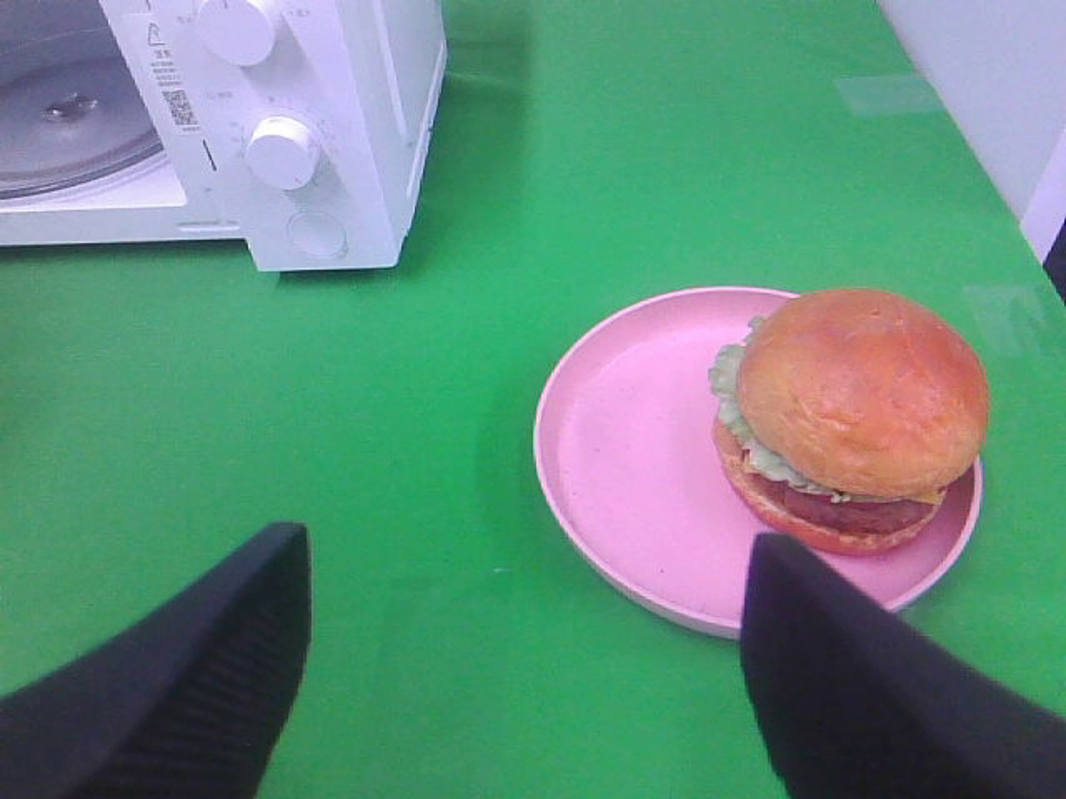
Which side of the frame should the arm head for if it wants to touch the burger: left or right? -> Right.
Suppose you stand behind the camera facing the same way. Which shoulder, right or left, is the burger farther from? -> Left.
